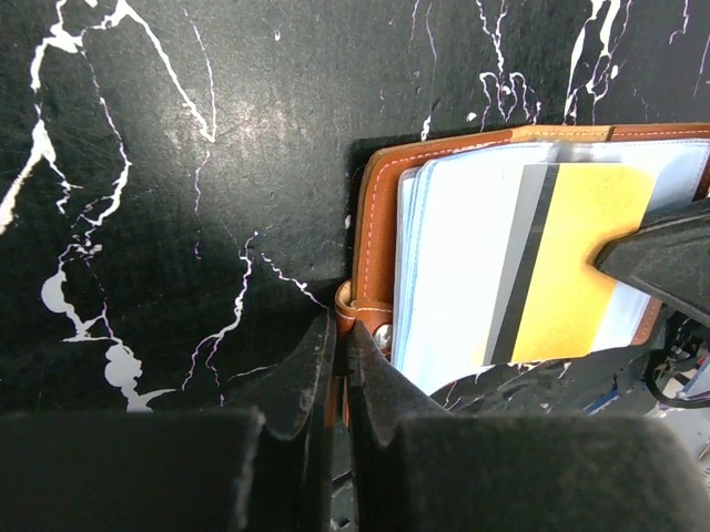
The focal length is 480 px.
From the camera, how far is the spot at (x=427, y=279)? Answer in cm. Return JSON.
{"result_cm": 15.4}

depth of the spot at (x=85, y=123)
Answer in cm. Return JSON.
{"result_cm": 9.1}

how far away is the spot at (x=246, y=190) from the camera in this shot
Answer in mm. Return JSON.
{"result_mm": 116}

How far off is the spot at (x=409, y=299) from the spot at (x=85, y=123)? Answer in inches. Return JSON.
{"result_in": 3.9}

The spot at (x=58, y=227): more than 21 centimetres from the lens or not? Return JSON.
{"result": false}

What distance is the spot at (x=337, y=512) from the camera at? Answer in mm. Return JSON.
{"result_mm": 207}

